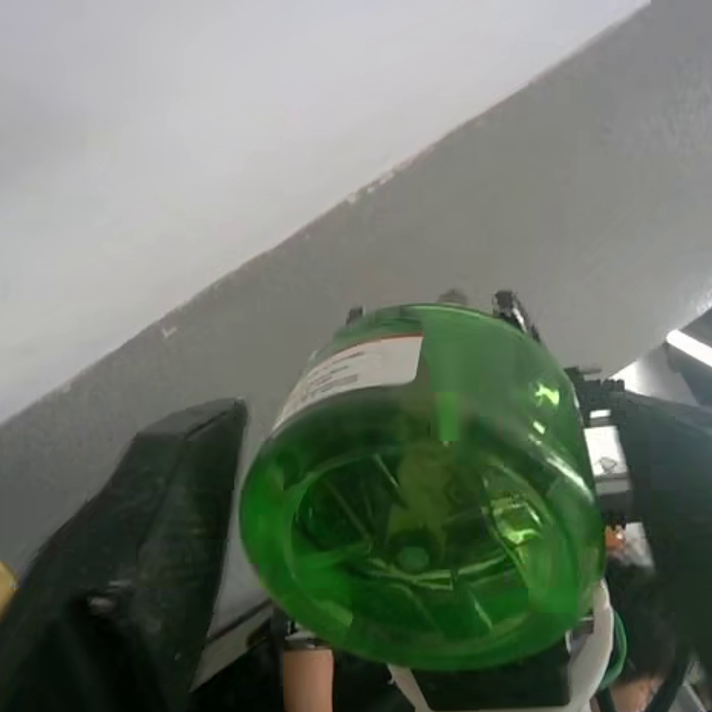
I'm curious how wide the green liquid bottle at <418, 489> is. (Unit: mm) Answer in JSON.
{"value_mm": 49}

